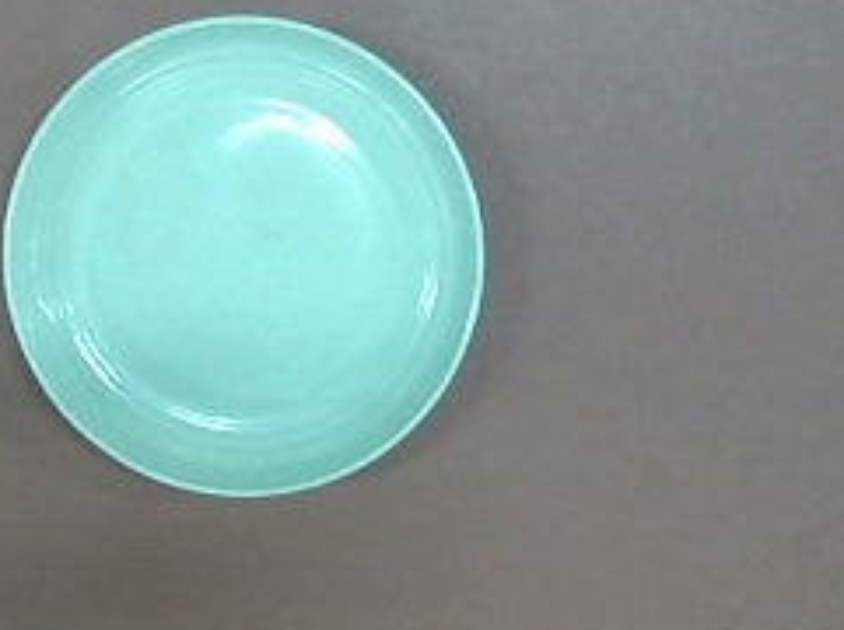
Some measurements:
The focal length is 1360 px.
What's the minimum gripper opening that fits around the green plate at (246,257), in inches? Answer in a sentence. From the image, the width of the green plate at (246,257) is estimated at 7.9 in.
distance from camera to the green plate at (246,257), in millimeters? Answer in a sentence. The green plate at (246,257) appears at a camera distance of 581 mm.
